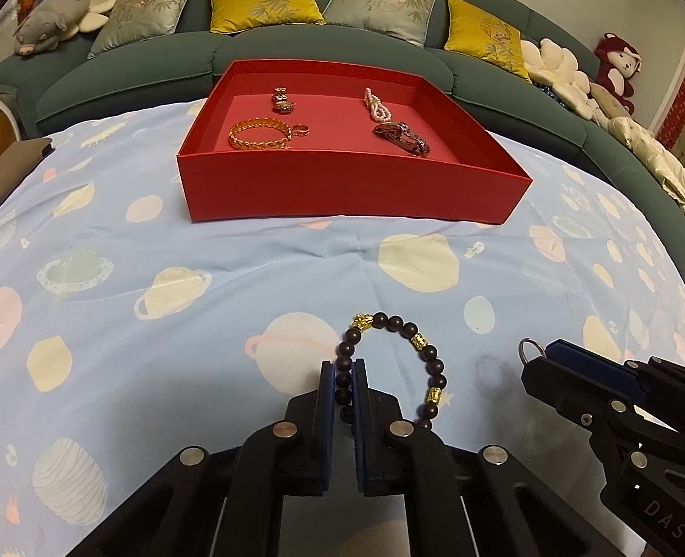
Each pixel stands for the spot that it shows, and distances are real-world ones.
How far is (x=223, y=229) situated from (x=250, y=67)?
9.63 inches

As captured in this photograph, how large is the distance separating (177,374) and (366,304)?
10.2 cm

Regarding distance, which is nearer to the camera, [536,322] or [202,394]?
[202,394]

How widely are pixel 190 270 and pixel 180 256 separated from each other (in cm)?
1.3

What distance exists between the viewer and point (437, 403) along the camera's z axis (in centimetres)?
13.0

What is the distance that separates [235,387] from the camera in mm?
121

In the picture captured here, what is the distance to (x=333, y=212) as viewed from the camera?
19.0 cm

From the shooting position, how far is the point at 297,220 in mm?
187

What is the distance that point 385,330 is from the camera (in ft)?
0.494

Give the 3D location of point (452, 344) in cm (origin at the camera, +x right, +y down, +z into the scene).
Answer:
(5.9, 3.5, 15.1)

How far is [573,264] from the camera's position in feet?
0.718

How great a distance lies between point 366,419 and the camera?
8.1cm

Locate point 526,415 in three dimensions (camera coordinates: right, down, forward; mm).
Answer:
(101, 74, 130)

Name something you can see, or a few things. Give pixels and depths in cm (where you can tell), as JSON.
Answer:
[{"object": "dark beaded bracelet", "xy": [421, 349]}, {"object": "tabletop", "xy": [198, 286], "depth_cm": 14.8}, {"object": "red tray", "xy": [344, 193], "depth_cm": 17.9}]

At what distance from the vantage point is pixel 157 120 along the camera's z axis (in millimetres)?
253

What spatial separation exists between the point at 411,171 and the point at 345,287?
81 millimetres

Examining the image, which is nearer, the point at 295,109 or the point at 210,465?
the point at 210,465

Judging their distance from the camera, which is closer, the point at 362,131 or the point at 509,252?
the point at 509,252
